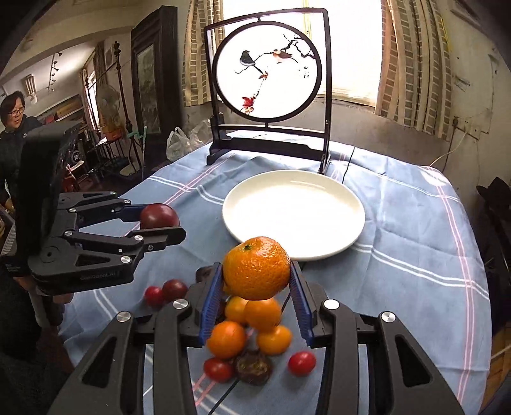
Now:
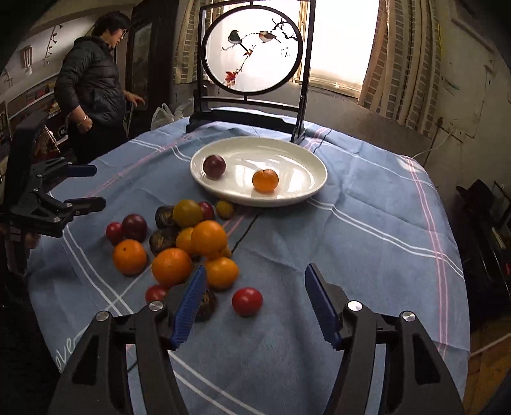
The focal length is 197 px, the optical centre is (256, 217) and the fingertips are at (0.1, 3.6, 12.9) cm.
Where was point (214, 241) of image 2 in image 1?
[266, 314]
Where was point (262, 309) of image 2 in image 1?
[315, 368]
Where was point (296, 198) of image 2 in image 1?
[340, 251]
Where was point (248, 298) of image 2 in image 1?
[302, 360]
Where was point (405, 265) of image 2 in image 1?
[438, 299]
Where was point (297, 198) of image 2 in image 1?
[341, 250]
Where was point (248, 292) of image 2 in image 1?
[303, 356]
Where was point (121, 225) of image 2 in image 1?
[160, 291]
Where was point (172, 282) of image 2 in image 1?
[230, 355]
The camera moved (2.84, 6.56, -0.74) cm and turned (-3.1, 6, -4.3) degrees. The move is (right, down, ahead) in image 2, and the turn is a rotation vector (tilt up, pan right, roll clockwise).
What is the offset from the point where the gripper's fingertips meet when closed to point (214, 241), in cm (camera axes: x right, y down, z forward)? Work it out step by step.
Match in image 1: (266, 314)
Lens distortion: too large to triangulate
Estimated depth ≈ 18.9 cm
Right of the camera ≈ -4.2 cm
Down from the camera ≈ 2.4 cm
Offset = (right, down, depth) − fingertips = (-4.2, 2.4, 18.9) − (0.1, 3.6, 12.9) = (-4.3, -1.2, 6.0) cm
If I closed now, would that point be between the fingertips? no
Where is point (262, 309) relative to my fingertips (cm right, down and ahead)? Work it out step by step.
Match in image 1: (315, 368)
Lens distortion: too large to triangulate
Estimated depth ≈ 18.7 cm
Right of the camera ≈ 0.6 cm
Down from the camera ≈ 9.5 cm
Offset = (right, down, depth) − fingertips = (0.6, 9.5, 18.7) − (0.1, 3.6, 12.9) = (0.5, 5.9, 5.8) cm
If I closed now, would that point be between the fingertips? no
